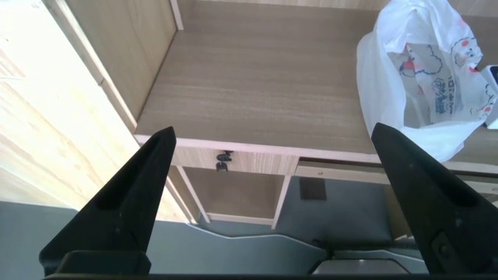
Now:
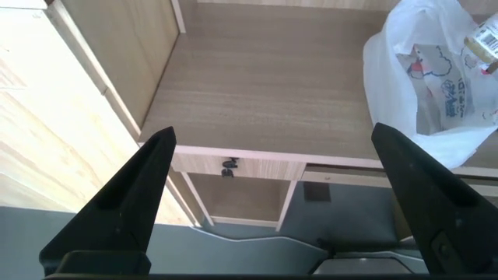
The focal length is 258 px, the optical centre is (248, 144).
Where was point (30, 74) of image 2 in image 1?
[29, 64]
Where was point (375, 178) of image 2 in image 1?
[369, 173]
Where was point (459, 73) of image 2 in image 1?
[449, 71]
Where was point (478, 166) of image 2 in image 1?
[466, 161]
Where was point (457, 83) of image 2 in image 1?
[448, 81]
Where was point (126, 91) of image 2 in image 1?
[123, 83]
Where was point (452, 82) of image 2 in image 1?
[442, 80]
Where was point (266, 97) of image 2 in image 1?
[261, 92]
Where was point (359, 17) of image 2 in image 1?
[354, 16]
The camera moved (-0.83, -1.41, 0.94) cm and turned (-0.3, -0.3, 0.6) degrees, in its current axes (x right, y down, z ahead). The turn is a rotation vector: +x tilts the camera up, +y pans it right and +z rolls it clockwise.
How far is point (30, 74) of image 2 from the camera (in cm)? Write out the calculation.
Match in image 1: (29, 64)
Lens distortion: small
With the camera's turn undone = (29, 64) rotated by (0.3, 0.3, -0.6) degrees = (30, 65)
Parallax in y = 65 − 74 = -9 px, too small to triangulate
Depth by eye ≈ 35.0 cm
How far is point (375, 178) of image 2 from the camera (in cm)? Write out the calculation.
Match in image 1: (369, 173)
Lens distortion: small
With the camera's turn undone = (369, 173) rotated by (0.3, 0.3, -0.6) degrees = (371, 170)
Parallax in y = 170 − 178 = -8 px, too small to triangulate
Depth by eye ≈ 52.9 cm
